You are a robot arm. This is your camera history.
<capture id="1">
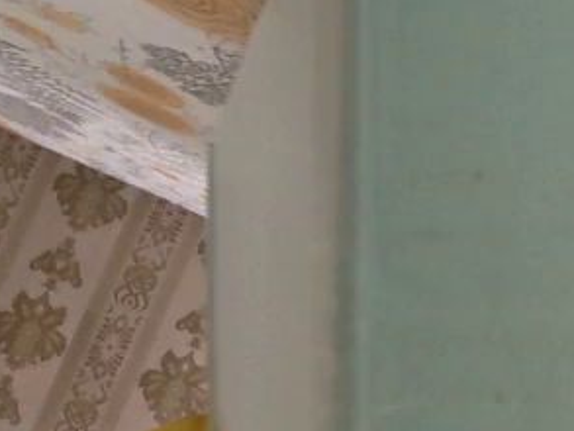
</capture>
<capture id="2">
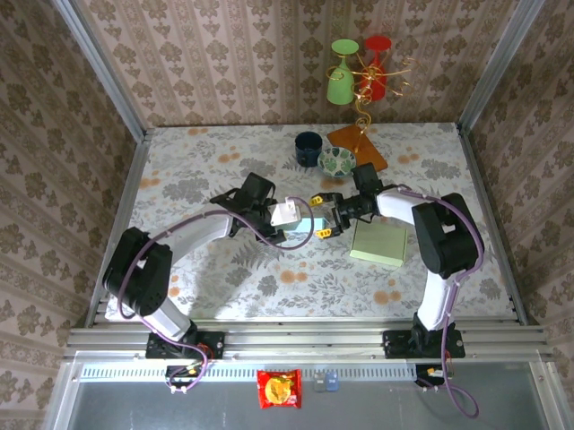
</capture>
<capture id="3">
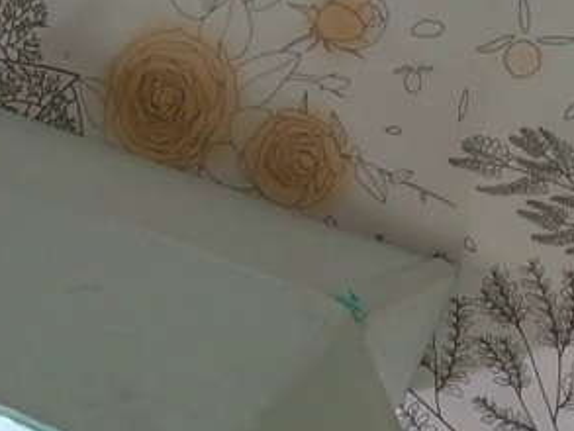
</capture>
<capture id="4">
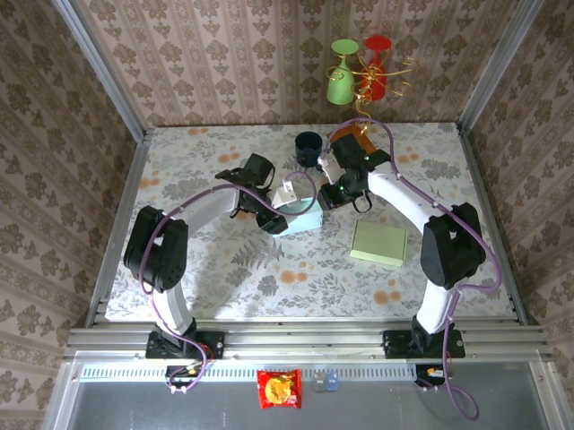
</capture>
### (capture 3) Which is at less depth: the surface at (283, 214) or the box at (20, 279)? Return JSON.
{"value": "box at (20, 279)"}

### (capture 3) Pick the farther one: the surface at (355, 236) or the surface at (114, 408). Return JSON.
{"value": "surface at (355, 236)"}

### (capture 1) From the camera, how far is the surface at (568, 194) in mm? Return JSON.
{"value_mm": 63}

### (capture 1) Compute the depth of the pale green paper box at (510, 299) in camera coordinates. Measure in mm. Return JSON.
{"value_mm": 62}

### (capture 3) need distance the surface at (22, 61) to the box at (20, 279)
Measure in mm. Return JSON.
{"value_mm": 148}

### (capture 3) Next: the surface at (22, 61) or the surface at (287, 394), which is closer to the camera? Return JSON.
{"value": "surface at (287, 394)"}

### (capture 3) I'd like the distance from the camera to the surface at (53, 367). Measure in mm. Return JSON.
{"value_mm": 92}

